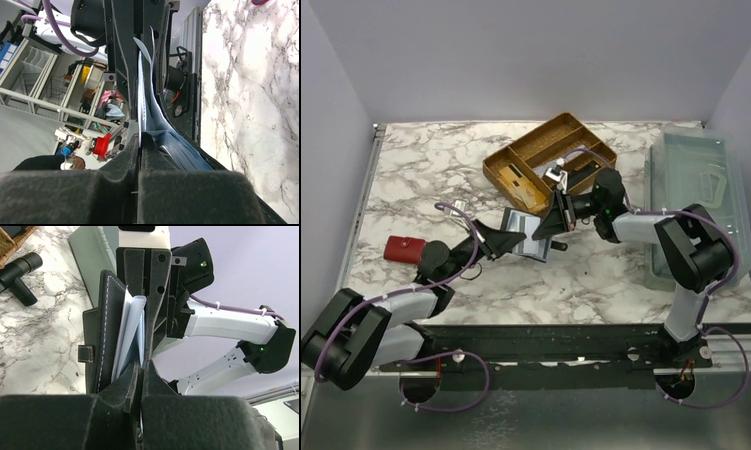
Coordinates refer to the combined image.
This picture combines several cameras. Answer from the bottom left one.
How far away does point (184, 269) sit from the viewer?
27.2 cm

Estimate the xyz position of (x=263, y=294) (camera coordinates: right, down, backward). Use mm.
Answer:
(431, -176, -696)

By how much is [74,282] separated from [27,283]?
160 mm

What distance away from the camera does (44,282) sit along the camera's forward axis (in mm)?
365

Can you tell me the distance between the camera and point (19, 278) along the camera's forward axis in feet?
0.905

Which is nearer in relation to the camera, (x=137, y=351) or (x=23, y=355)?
(x=137, y=351)

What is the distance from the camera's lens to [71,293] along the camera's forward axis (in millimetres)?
439

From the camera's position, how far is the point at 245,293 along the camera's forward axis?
0.707 meters

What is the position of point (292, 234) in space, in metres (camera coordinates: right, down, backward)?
(0.493, -0.371, -0.635)

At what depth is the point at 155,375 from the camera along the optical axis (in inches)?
4.07

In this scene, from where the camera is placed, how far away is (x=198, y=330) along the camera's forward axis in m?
0.346

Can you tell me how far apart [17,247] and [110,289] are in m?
0.226

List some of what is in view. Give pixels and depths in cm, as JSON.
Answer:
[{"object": "holder", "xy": [103, 333], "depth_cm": 10.9}]

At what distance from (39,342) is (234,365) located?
401mm

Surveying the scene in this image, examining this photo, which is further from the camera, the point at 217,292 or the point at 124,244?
the point at 217,292

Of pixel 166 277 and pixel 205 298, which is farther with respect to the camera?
pixel 205 298

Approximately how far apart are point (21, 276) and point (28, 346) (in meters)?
0.112

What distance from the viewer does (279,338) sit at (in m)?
0.347
